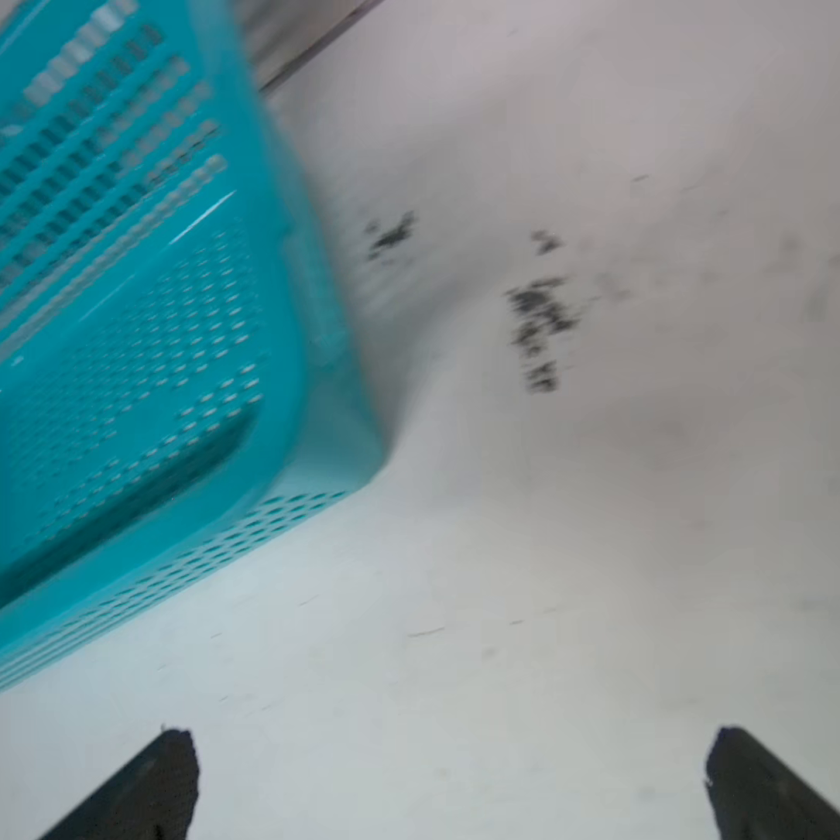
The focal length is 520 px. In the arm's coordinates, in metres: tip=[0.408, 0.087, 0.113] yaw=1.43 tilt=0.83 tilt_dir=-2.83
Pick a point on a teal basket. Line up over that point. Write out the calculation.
Teal basket: at (56, 392)
Going straight down, the gripper lands at: (580, 689)
Gap right in the picture ≈ -0.330 m
Gap up in the picture ≈ 0.151 m
Picture right, in the arm's axes = (cos(yaw), sin(yaw)) = (cos(1.43), sin(1.43)) = (0.140, 0.990)
Picture up, in the arm's axes = (-sin(yaw), cos(yaw)) = (-0.990, 0.140)
Move = gap right × picture right + gap up × picture up = -0.330 × (0.140, 0.990) + 0.151 × (-0.990, 0.140) = (-0.196, -0.306) m
Goal = tip + move = (0.408, 0.087) + (-0.196, -0.306) = (0.212, -0.219) m
Distance to move = √((-0.196)² + (-0.306)²) = 0.363 m
Lined up to begin with (within 0.02 m)? 0.363 ≥ 0.02, so no
